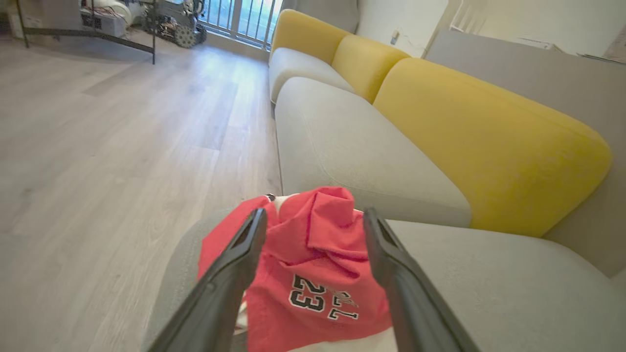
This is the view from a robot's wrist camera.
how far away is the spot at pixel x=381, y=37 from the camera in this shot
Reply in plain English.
In this image, the depth of the spot at pixel x=381, y=37 is roughly 91.8 inches.
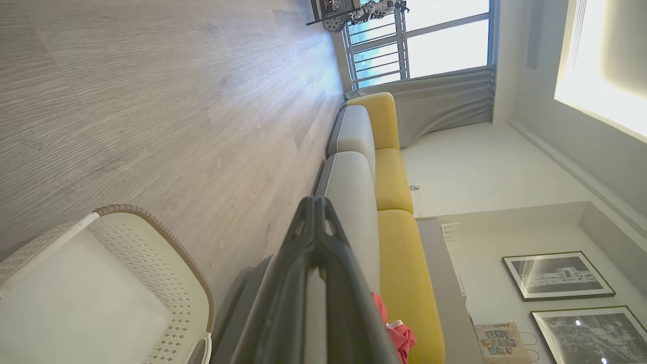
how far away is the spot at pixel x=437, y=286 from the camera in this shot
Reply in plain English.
In this image, the depth of the spot at pixel x=437, y=286 is roughly 68.0 inches.
